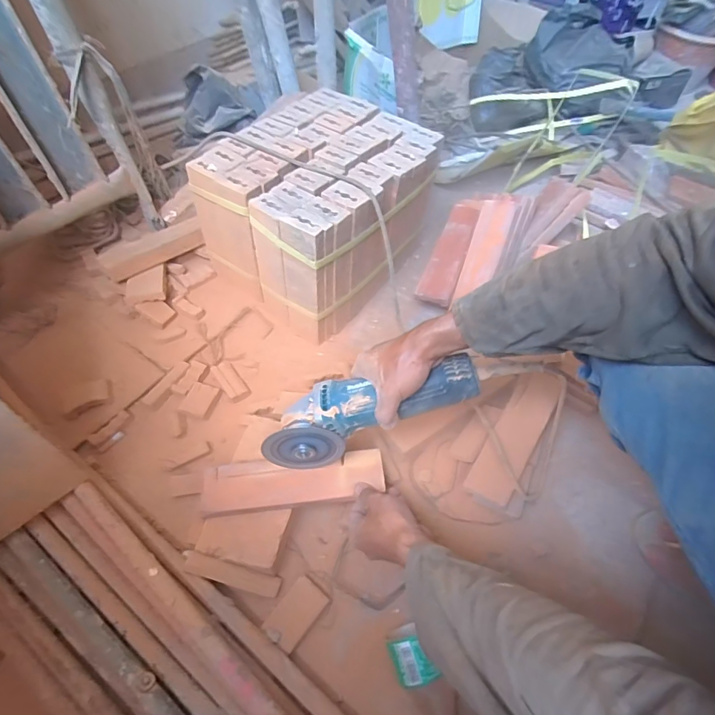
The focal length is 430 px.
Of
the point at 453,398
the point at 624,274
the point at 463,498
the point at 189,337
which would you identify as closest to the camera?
the point at 624,274

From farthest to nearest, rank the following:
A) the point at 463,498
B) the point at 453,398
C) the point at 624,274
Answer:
the point at 463,498 → the point at 453,398 → the point at 624,274

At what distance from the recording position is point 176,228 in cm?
83.3

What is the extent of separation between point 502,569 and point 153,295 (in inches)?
27.58

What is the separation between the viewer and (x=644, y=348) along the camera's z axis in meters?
0.361

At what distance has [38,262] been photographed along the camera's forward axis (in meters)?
0.833

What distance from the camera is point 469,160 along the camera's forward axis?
107.7cm

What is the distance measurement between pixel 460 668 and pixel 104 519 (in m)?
0.439

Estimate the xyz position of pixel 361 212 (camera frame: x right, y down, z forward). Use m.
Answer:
(0.006, -0.209, 0.621)

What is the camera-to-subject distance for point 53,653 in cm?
46.6

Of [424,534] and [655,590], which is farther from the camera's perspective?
[655,590]

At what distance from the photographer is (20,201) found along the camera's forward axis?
673mm

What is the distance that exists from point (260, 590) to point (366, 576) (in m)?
0.134

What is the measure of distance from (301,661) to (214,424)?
33.8cm

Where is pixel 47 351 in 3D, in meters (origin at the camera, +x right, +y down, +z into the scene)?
(-0.518, -0.011, 0.722)

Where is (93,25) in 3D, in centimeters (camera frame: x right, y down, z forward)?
(-62.1, -78.0, 101.5)

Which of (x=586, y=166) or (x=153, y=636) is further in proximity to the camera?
(x=586, y=166)

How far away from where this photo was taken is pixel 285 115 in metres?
0.747

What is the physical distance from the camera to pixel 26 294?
0.788 metres

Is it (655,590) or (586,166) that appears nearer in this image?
(655,590)

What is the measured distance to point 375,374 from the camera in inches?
19.54

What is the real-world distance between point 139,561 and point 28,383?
1.228 ft

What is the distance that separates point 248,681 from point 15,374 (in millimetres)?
584
